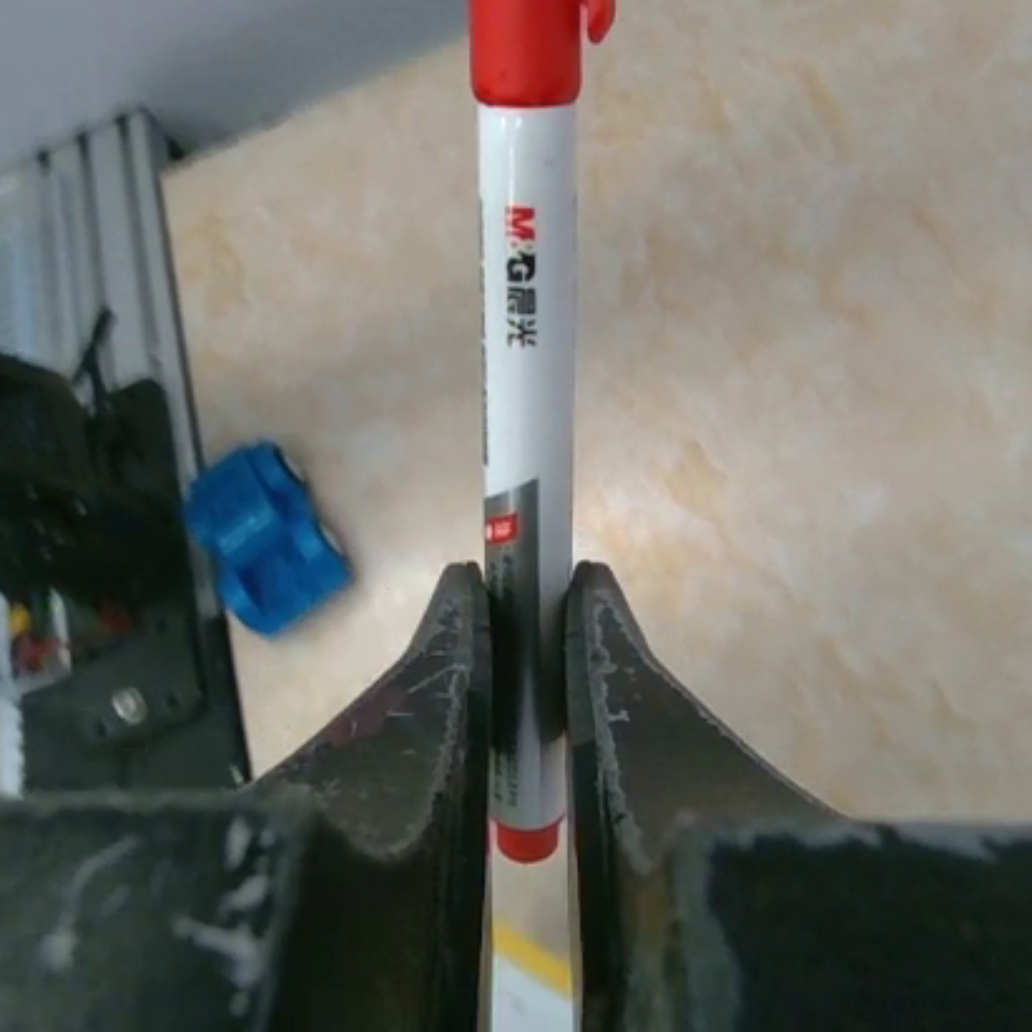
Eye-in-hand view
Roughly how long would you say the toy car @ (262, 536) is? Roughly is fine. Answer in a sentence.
I'd put the toy car @ (262, 536) at 88mm.
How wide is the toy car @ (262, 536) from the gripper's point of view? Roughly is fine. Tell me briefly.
The toy car @ (262, 536): about 53mm.
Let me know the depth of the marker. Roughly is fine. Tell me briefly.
Somewhere near 106mm.
